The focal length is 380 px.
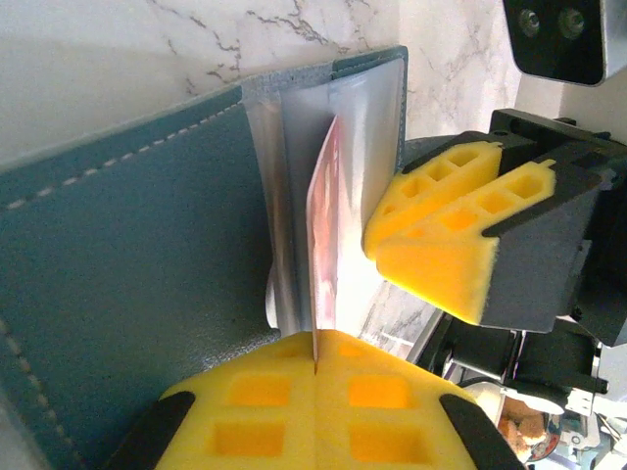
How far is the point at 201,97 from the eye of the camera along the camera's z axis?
7.7cm

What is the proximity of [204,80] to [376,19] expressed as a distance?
0.082m

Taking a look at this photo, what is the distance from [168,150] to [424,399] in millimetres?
62

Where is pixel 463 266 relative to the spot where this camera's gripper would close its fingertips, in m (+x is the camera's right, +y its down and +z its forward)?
(0.046, -0.019, 0.024)

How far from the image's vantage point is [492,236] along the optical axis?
11.2cm

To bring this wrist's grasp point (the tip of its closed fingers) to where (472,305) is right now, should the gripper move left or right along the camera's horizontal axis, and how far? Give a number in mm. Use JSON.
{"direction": "right", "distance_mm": 51}

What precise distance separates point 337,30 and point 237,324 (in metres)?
0.089

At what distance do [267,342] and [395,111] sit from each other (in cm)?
10.3

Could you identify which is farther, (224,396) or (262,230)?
(262,230)

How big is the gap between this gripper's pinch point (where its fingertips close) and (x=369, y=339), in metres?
0.123

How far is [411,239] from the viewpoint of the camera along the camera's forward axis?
0.419ft

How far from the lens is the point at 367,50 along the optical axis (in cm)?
13.1

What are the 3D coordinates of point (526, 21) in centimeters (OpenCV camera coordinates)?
(7.9, -7.8, 13.9)

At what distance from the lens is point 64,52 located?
55 millimetres

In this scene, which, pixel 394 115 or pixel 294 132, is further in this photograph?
pixel 394 115

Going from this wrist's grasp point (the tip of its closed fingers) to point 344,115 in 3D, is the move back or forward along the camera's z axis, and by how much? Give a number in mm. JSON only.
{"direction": "forward", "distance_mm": 24}

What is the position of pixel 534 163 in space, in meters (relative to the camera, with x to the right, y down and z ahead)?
(0.076, -0.024, 0.130)

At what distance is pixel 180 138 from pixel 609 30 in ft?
0.423

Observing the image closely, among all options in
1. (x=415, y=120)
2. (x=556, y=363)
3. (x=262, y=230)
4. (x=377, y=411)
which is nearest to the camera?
(x=377, y=411)

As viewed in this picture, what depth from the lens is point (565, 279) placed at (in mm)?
128

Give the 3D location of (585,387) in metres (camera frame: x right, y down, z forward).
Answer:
(0.248, 0.140, 0.345)

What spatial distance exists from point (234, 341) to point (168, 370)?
0.071 ft

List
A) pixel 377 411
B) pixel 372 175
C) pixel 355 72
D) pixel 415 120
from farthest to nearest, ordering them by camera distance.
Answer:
pixel 415 120, pixel 372 175, pixel 355 72, pixel 377 411

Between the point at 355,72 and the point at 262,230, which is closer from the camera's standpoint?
the point at 262,230

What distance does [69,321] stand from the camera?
62 millimetres

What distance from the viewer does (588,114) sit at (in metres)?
0.156

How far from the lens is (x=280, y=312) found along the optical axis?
0.387ft
